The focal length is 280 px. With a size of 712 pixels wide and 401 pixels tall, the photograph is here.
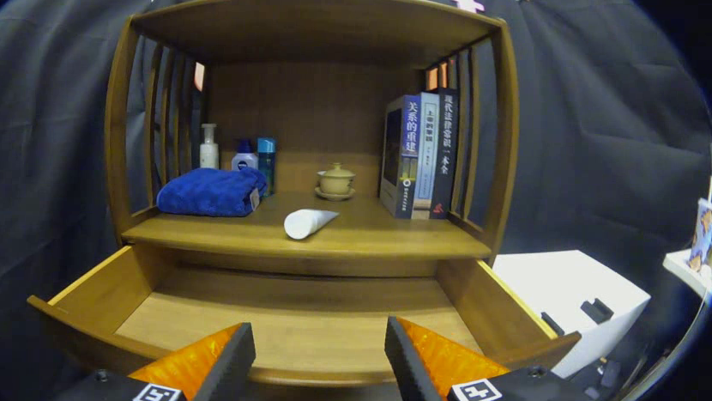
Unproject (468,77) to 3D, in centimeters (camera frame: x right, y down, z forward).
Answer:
(21.7, -26.4, 45.1)

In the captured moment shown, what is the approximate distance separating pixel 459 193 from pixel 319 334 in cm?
36.3

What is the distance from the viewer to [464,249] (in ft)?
1.227

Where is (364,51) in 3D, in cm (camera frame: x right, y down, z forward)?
(2.9, -38.0, 54.7)

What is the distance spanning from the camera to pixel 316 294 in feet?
1.415

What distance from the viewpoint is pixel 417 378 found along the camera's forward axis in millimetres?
85

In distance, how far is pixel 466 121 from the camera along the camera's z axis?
47.1 cm

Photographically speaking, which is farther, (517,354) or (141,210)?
(141,210)

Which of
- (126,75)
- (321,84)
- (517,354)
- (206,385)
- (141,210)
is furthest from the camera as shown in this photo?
(321,84)

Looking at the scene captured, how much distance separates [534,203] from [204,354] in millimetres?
1306

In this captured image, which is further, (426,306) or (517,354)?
(426,306)

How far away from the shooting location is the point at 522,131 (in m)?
1.027

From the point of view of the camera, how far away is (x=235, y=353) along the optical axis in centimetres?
10.0

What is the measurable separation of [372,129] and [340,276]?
1.355 feet

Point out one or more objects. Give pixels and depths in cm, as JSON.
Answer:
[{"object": "wooden countertop", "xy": [365, 239], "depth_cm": 39.3}, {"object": "folded blue soft cloth", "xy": [211, 192], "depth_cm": 42.5}, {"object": "wide wooden drawer", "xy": [297, 325], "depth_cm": 35.1}, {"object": "small tan lidded ceramic cup", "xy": [335, 179], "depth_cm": 59.7}, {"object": "white plastic tube", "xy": [309, 222], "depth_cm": 36.3}]

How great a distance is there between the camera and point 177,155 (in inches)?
18.99

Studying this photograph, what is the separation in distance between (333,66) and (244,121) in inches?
10.84

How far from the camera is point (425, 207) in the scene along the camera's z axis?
513 mm
